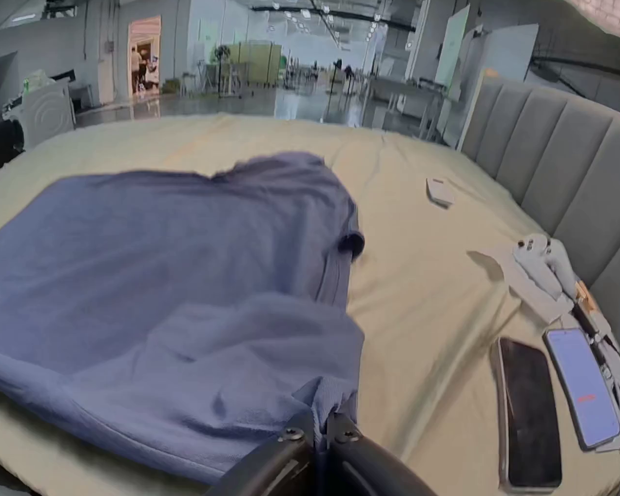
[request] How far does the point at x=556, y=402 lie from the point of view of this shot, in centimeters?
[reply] 17.9 centimeters
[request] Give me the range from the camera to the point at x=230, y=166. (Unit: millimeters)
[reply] 520 millimeters
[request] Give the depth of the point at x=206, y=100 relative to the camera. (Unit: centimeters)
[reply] 463.3 centimeters
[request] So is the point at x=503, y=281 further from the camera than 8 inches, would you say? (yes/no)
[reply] yes
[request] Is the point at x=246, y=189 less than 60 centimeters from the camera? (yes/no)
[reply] yes
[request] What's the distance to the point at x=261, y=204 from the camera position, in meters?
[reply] 0.401 meters
